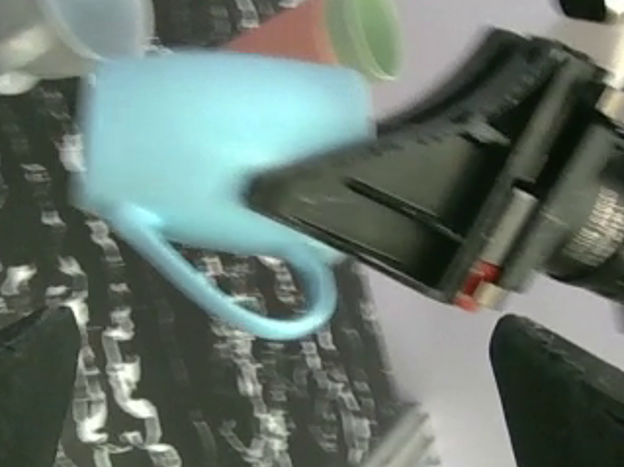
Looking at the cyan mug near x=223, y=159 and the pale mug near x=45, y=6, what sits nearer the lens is the cyan mug.
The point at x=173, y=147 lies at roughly 27.5 centimeters from the camera.
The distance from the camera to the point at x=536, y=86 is 27.0 centimeters.
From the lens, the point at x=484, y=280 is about 28.2 centimeters away.
